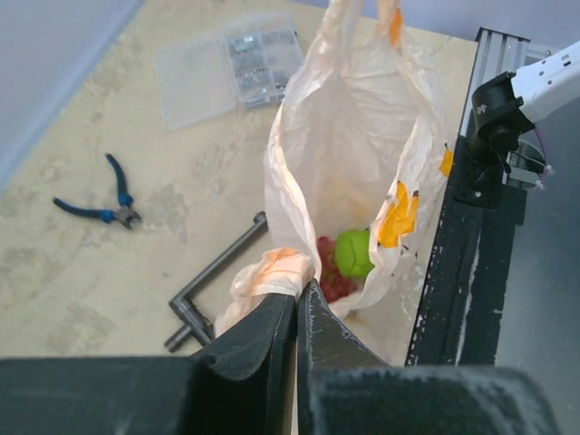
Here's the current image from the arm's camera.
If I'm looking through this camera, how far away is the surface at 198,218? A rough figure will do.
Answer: roughly 63 cm
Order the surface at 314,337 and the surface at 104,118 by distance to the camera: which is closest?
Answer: the surface at 314,337
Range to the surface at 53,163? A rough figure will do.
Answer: roughly 70 cm
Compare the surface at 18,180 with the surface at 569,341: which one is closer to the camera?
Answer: the surface at 569,341
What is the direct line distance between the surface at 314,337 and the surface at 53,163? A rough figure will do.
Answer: roughly 75 cm
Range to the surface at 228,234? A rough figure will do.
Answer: roughly 62 cm
